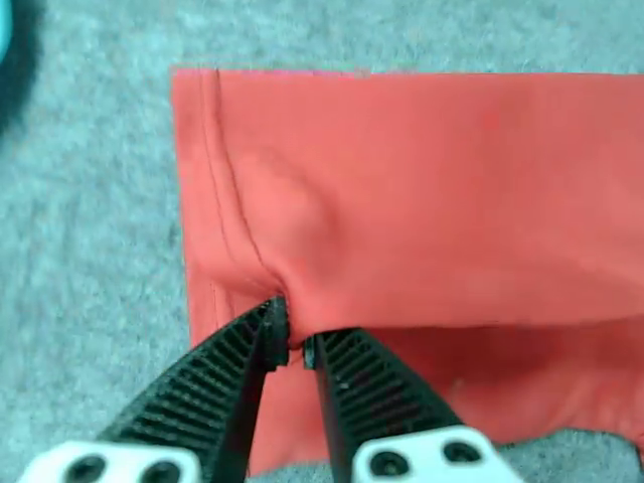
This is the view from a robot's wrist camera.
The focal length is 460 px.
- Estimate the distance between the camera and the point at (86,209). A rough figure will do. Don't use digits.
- Eighteen centimetres.
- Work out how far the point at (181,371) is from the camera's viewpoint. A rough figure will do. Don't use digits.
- Ten centimetres.
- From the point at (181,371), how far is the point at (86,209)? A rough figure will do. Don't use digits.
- Eleven centimetres.
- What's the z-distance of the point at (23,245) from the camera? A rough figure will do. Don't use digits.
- Seventeen centimetres.
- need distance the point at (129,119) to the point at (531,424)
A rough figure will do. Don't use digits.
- Nineteen centimetres.
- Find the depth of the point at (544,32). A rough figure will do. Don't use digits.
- Twenty-one centimetres.
